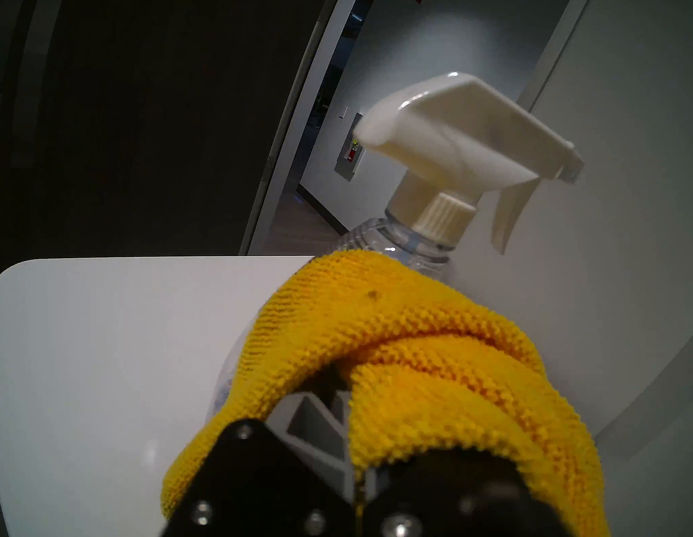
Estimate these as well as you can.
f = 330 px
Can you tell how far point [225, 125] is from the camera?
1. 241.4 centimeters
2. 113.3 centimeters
2. 113.3 centimeters
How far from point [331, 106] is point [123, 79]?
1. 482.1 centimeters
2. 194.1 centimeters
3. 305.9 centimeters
3. 305.9 centimeters
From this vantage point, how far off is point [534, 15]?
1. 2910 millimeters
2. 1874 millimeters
2. 1874 millimeters
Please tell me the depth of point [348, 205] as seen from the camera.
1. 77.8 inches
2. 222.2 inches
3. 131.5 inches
3. 131.5 inches
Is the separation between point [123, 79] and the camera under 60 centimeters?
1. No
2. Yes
1. No
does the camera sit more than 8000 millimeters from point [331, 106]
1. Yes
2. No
2. No
